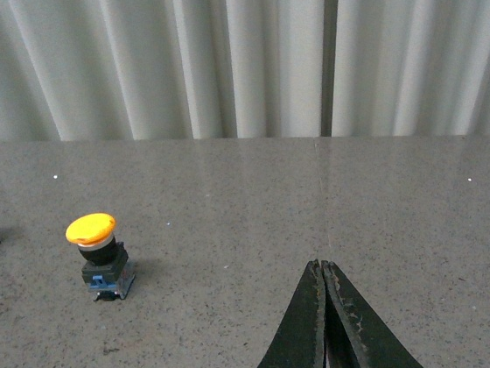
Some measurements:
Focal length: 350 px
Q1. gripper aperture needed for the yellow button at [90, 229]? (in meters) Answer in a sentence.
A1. The physical width of the yellow button at [90, 229] comes out to 0.037 m.

